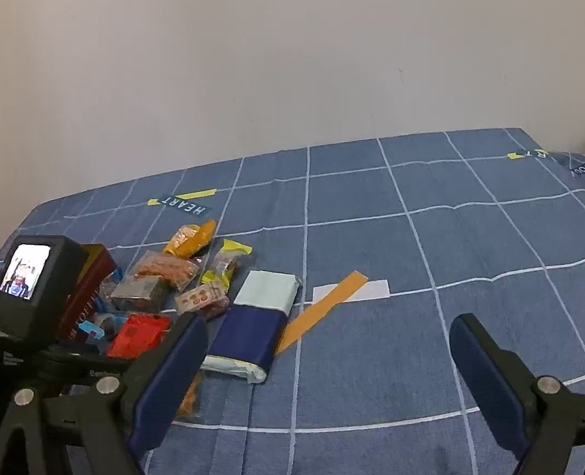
<question>Quick one: depth of the orange tape strip at (325, 304)?</question>
<answer>From the viewpoint of this photo, the orange tape strip at (325, 304) is 12.3 inches away.</answer>
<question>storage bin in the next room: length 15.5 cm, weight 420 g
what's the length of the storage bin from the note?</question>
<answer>15.5 cm</answer>
<question>The surface at (145, 393) vs the surface at (283, 100): is the first one nearer the camera?</question>
<answer>Yes.</answer>
<question>How much distance separates the camera from the surface at (81, 230)?</question>
<answer>From the look of it, the surface at (81, 230) is 21.6 inches from the camera.</answer>
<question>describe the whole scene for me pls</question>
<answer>A table covered in blue with a white grid of lines stands against a plain pale wall. On the left there's a cluster of small packaged items in orange, yellow, red and clear wrappers, next to a white and navy pouch and an orange strip. Dark gripper fingers come in from the lower left and lower right, and a black device with a small lit screen sits at the left edge.</answer>
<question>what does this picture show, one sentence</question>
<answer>A gripper's view of a blue table with white grid lines, with a group of small wrapped packages and a white and navy pouch on the left side.</answer>
<question>Identify the one closer to the camera: the surface at (139, 77) or the surface at (394, 28).</question>
<answer>Between the surface at (139, 77) and the surface at (394, 28), the one closer to the camera is the surface at (394, 28).</answer>
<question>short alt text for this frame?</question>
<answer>Gripper view of packaged items on a blue gridded table</answer>
